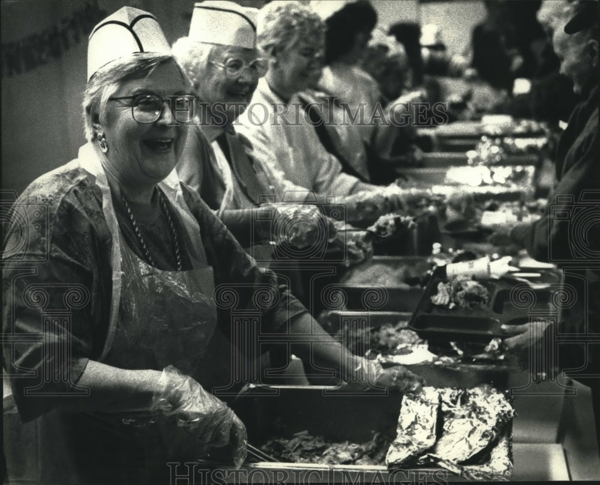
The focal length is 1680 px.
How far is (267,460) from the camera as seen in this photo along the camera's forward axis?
3.74 m

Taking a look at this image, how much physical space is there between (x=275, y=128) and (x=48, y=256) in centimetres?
107

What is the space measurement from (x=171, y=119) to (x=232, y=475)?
2.60 ft

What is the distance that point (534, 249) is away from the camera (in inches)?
179

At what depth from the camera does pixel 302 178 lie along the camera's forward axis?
455 centimetres

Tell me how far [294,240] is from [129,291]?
659mm

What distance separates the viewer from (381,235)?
14.9ft

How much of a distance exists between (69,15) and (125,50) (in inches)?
13.1

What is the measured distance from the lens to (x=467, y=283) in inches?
184

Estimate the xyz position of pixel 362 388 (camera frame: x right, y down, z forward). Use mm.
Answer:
(145, 341, 3929)

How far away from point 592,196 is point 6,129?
4.61ft

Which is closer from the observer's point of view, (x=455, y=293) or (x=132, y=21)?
(x=132, y=21)

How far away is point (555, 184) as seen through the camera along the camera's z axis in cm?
452

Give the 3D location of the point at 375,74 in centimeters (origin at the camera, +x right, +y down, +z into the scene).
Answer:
(32, -70, 698)

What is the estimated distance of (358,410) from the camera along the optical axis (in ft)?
12.9

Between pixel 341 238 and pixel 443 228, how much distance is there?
4.63 ft

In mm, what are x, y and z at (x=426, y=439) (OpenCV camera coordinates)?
(281, 435, 3710)

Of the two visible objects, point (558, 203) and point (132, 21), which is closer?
point (132, 21)

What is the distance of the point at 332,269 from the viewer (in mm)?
4096

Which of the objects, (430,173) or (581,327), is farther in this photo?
(430,173)

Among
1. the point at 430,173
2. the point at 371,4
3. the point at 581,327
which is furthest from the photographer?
the point at 430,173

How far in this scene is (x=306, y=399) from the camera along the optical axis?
394 centimetres

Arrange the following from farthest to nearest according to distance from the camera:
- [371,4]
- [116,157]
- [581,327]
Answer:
[371,4] → [581,327] → [116,157]
